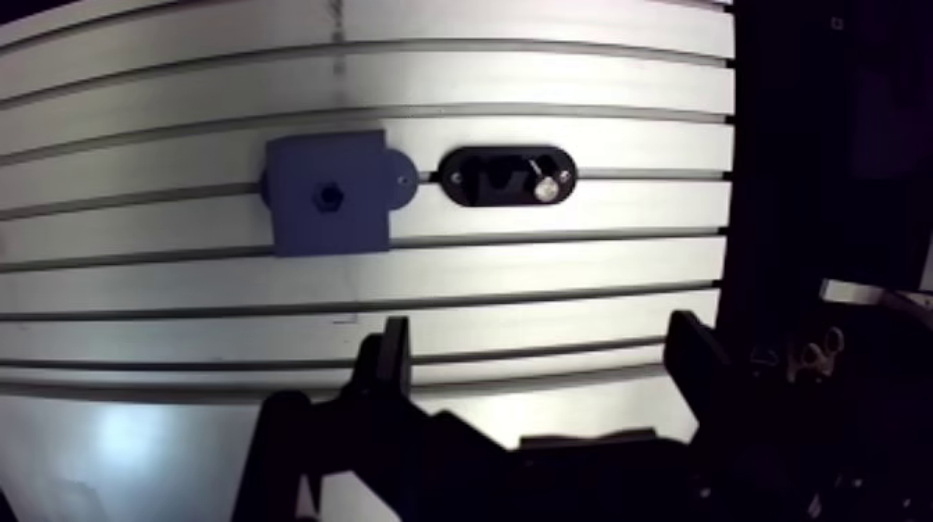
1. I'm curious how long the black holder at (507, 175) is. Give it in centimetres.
10.6cm
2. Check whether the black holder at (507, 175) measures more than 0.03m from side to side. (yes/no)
yes
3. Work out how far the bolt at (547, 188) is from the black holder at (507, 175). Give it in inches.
1.5in
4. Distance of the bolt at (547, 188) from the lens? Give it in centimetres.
35.3cm
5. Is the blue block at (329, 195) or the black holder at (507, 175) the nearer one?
the blue block
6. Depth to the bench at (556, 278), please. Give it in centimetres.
42.6cm
